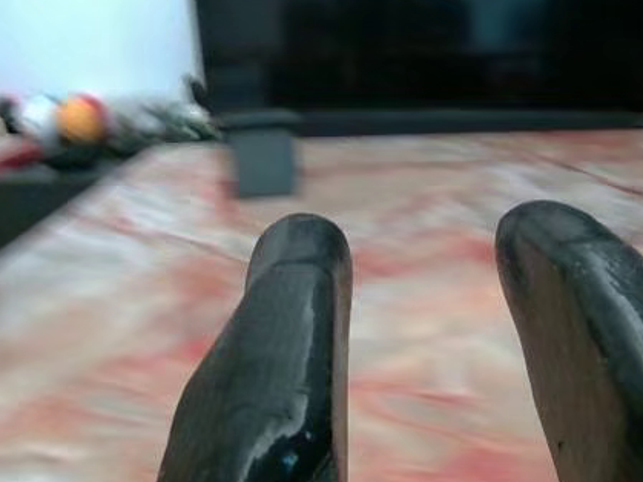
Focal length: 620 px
Prompt: When you look at this picture and think about how far things are from the camera, which would you say is nearer, the spot at [97, 283] or the spot at [151, 412]?
Response: the spot at [151, 412]

Prompt: When you look at this picture and think about how far things are from the camera, which would you say is nearer, the spot at [26, 478] or the spot at [120, 395]?
Response: the spot at [26, 478]

Prompt: When you look at this picture and think about how far things are from the camera, which would you say is nearer, the spot at [83, 470] or the spot at [370, 304]?
Response: the spot at [83, 470]

Prompt: how far away is the spot at [148, 435] from the camera in this shot
In cm, please.
Response: ~29.5 cm

Prompt: Determine the distance from the spot at [148, 435] to the spot at [370, 304]. In cm, please.
Response: ~15.9 cm

